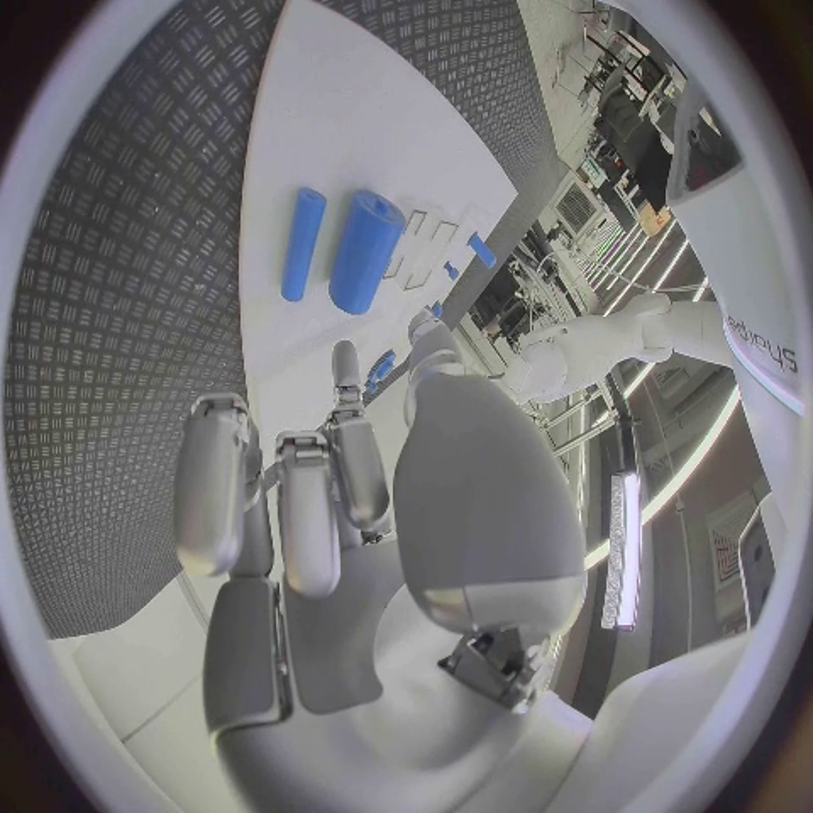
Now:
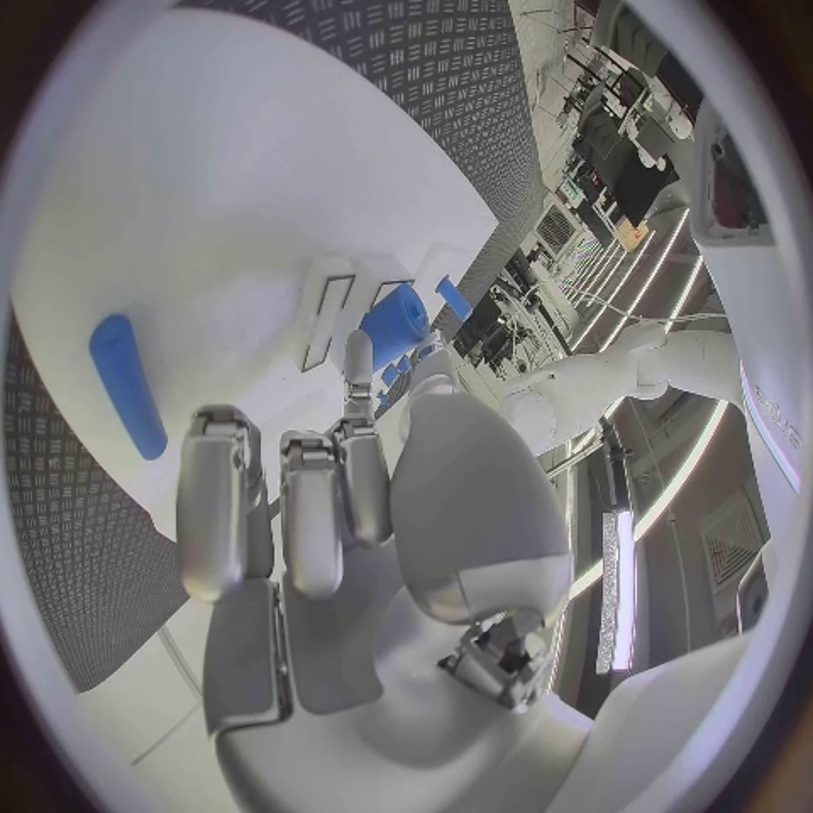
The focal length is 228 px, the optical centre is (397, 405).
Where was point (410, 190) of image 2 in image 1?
[456, 161]
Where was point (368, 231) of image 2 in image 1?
[429, 184]
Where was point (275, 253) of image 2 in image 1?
[382, 184]
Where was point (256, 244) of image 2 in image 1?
[375, 176]
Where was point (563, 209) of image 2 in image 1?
[584, 188]
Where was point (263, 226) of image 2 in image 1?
[381, 166]
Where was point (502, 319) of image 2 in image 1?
[519, 293]
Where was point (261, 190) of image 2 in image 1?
[385, 146]
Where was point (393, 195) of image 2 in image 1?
[446, 163]
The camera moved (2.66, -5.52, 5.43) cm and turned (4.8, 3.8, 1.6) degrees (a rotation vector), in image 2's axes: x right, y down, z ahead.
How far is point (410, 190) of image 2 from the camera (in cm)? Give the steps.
Same point in image 1: (456, 161)
Lens distortion: too large to triangulate
Depth ~ 10.6 cm
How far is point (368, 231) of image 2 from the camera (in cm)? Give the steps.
Same point in image 1: (429, 184)
Lens distortion: too large to triangulate
Depth ~ 10.6 cm
